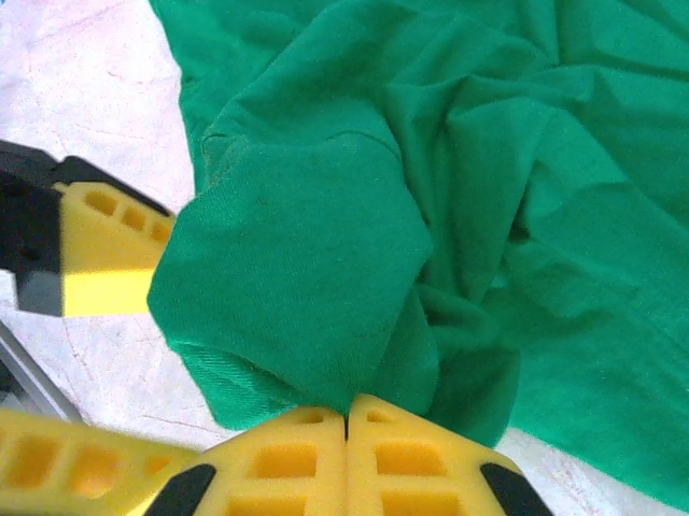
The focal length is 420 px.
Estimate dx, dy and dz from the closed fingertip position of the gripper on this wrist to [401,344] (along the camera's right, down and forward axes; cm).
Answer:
(1.9, -0.7, 4.5)

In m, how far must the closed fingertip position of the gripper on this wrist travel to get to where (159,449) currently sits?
0.049

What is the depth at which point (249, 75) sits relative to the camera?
0.939 ft

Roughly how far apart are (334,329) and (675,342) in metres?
0.134

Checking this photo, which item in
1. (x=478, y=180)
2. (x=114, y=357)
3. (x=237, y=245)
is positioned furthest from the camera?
(x=114, y=357)

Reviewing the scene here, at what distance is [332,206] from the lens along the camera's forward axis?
0.114 m

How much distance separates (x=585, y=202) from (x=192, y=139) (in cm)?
24.5

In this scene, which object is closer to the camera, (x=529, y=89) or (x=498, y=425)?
(x=498, y=425)

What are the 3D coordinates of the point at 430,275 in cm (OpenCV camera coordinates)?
(4.1, 0.7, 19.0)

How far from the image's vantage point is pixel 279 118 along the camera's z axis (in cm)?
19.3

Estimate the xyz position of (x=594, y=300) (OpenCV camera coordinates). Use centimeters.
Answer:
(10.2, 1.6, 16.7)

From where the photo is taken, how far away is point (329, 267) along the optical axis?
0.337 feet

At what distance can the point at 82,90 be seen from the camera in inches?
14.58

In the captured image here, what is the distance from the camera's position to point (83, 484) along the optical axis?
0.298ft

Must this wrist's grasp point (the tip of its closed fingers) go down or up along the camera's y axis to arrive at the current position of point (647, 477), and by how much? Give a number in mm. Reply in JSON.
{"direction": "down", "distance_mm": 45}

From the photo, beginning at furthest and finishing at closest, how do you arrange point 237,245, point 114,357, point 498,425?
point 114,357 → point 498,425 → point 237,245

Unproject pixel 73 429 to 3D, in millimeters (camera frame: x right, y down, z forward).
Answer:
(-60, 38, 94)

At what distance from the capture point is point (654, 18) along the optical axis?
198 mm

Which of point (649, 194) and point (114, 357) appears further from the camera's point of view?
point (114, 357)

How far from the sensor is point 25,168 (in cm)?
13.3

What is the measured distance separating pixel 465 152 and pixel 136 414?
0.785 ft

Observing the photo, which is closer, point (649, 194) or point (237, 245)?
point (237, 245)

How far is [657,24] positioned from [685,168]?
0.068m

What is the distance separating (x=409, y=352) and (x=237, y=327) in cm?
7.1

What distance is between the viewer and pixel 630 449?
158 mm

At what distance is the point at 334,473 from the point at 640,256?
6.02 inches

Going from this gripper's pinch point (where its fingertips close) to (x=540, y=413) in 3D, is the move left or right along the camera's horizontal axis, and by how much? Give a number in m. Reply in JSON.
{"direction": "right", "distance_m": 0.081}
